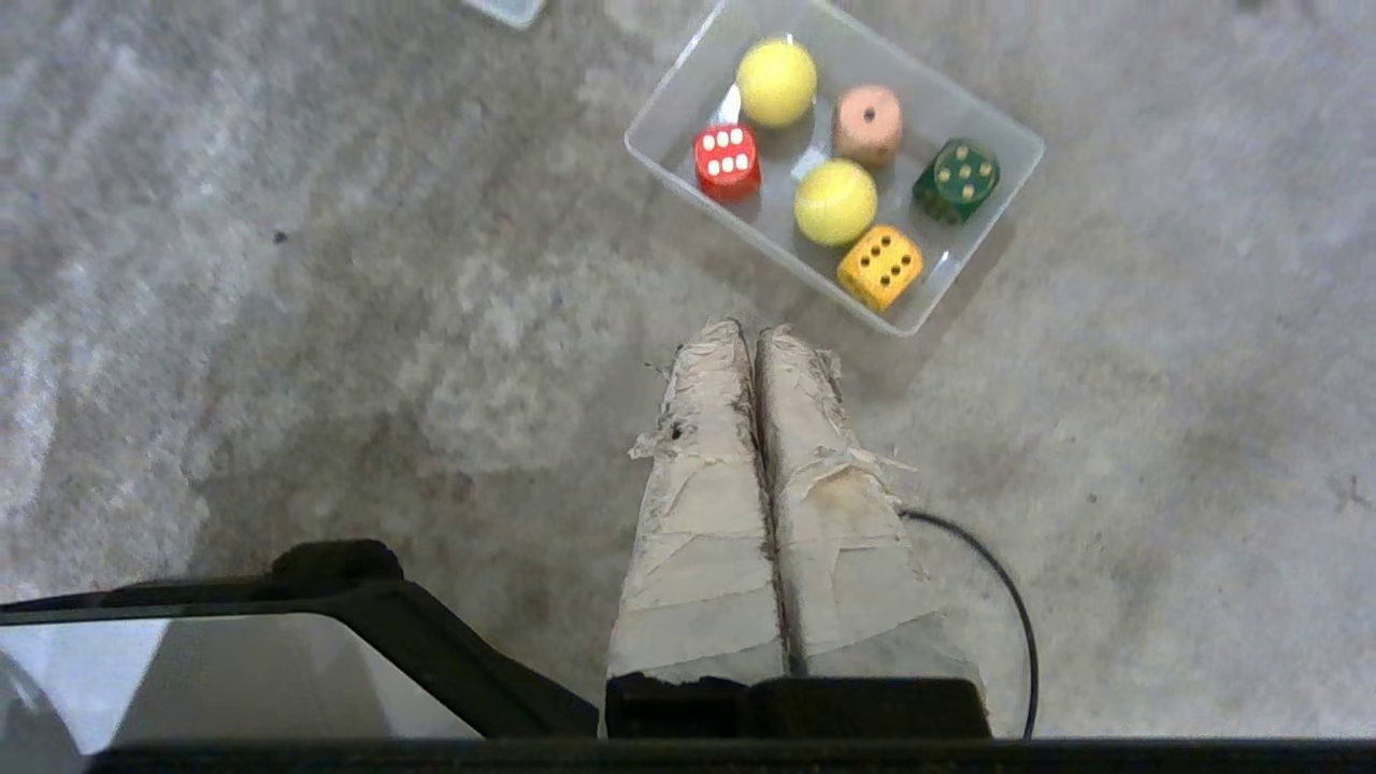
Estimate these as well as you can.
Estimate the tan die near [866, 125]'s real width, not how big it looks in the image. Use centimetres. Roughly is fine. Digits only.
5
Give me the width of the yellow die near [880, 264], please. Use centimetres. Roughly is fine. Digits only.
6
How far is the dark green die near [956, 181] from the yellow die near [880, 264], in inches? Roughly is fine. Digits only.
3
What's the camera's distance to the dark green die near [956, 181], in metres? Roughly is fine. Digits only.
0.51
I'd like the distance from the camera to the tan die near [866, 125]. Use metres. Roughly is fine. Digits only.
0.52
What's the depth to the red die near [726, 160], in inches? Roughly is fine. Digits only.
21
